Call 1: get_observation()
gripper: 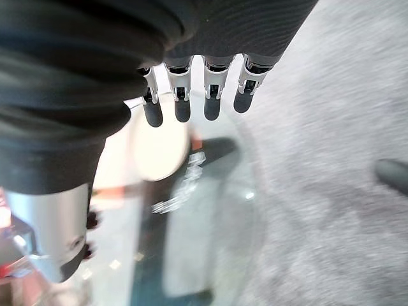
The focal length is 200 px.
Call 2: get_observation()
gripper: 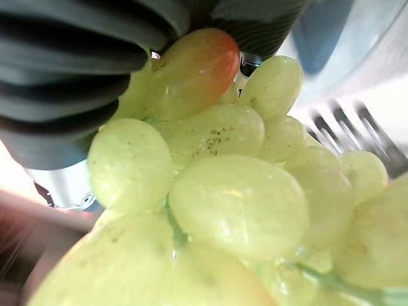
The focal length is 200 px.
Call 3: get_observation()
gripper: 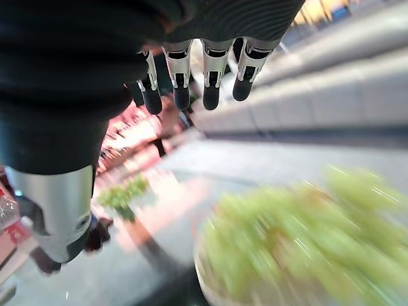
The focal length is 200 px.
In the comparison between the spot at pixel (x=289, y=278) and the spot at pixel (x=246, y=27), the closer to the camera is the spot at pixel (x=246, y=27).
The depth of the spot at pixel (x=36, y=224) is 120 millimeters.
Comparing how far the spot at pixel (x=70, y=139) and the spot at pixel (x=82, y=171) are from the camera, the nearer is the spot at pixel (x=70, y=139).
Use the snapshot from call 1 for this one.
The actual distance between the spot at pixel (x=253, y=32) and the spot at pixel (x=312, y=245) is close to 661 millimeters.
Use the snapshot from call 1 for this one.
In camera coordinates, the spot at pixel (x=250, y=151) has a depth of 738 millimeters.
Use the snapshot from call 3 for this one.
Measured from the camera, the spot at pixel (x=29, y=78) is 50 millimeters away.
